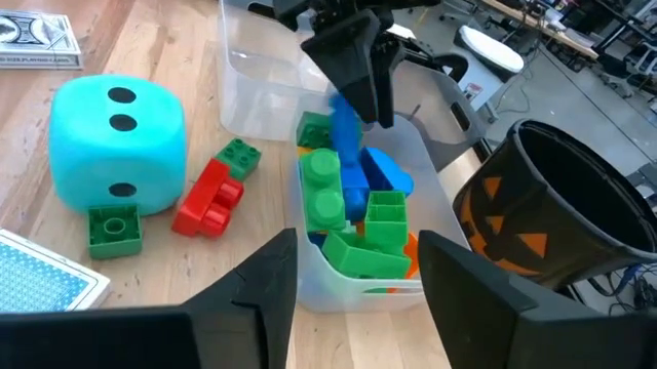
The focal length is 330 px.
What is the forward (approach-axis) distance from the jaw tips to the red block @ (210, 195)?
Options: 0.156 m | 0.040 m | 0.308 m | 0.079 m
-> 0.156 m
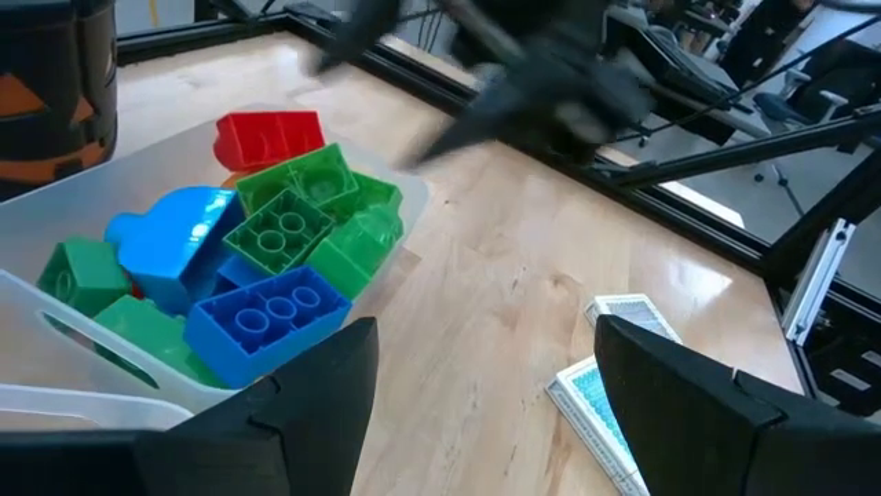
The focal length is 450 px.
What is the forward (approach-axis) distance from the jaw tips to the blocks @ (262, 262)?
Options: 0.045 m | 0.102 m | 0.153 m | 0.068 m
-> 0.102 m
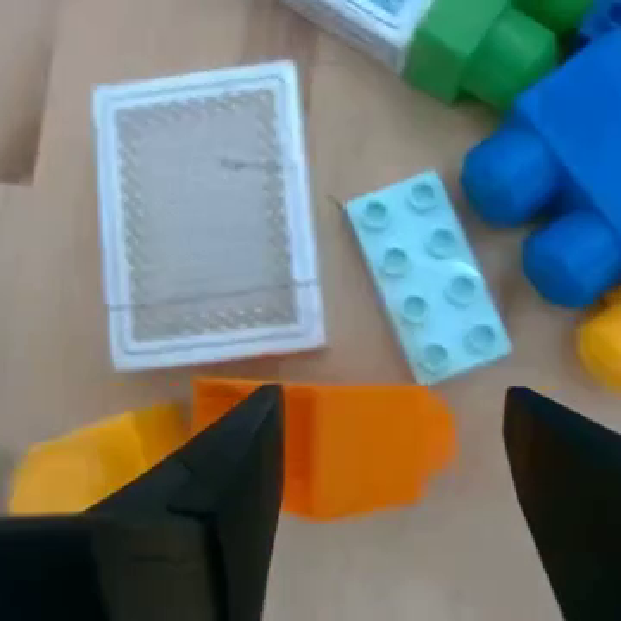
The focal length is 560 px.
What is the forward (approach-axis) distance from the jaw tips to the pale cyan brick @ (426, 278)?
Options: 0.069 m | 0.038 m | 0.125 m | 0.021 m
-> 0.069 m
